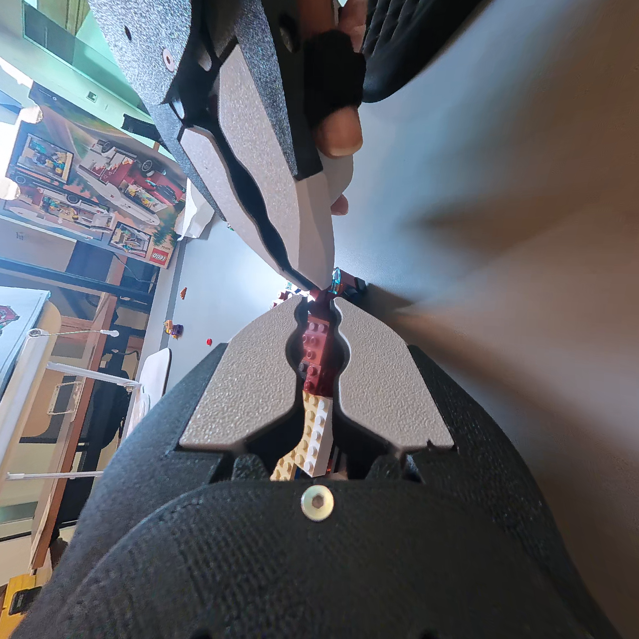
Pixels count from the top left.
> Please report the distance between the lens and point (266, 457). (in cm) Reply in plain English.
In camera coordinates, point (266, 457) has a depth of 7.0 cm.
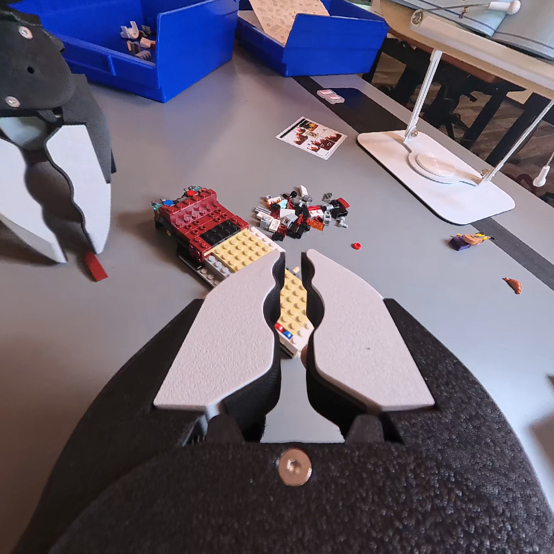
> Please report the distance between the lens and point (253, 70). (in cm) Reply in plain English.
In camera coordinates, point (253, 70) has a depth of 55.3 cm.
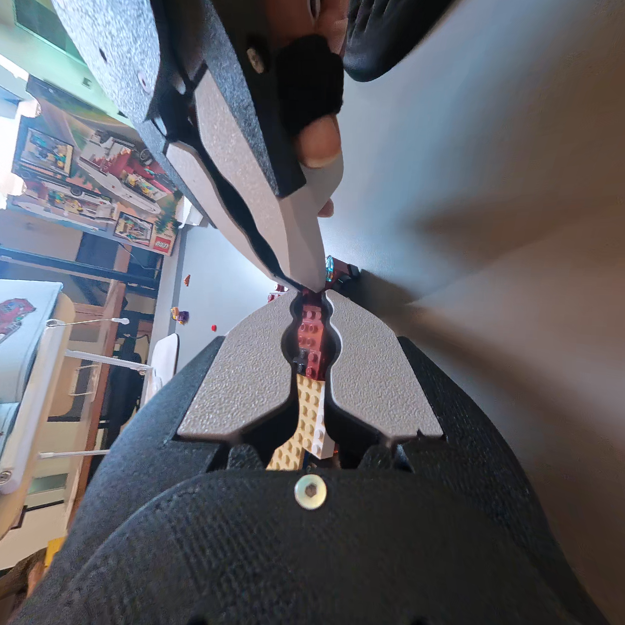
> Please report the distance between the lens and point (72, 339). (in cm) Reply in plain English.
In camera coordinates, point (72, 339) has a depth of 236.6 cm.
